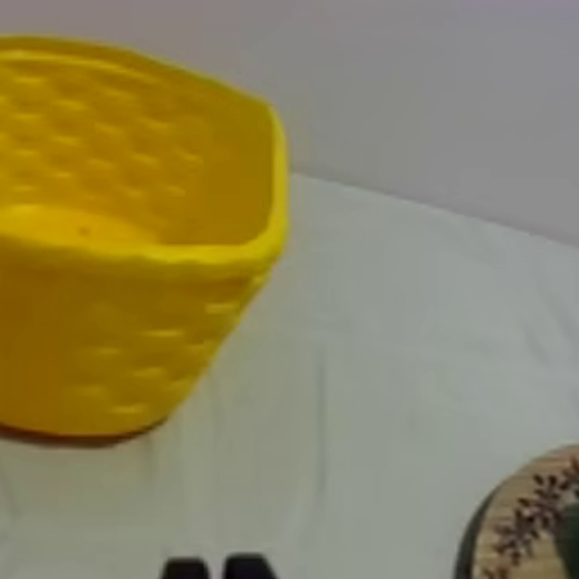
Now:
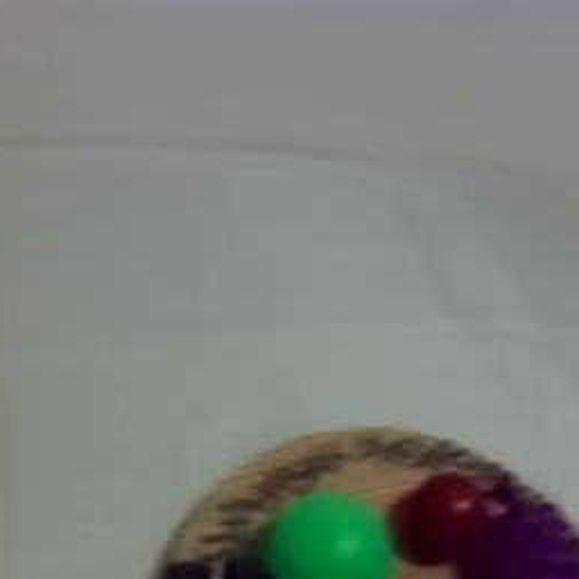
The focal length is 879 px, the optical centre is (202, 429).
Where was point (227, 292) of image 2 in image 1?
[521, 328]
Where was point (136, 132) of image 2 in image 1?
[433, 192]
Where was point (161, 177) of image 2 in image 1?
[454, 234]
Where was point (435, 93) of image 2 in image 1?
out of view
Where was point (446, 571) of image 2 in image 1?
out of view
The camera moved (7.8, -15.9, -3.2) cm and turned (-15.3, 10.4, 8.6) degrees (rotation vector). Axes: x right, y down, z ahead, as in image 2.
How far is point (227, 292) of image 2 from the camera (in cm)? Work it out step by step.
In image 1: (521, 328)
Lens distortion: too large to triangulate
Depth by eye: about 61.2 cm
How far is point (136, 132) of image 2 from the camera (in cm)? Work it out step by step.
In image 1: (433, 192)
Lens distortion: too large to triangulate
Depth by eye: about 67.1 cm
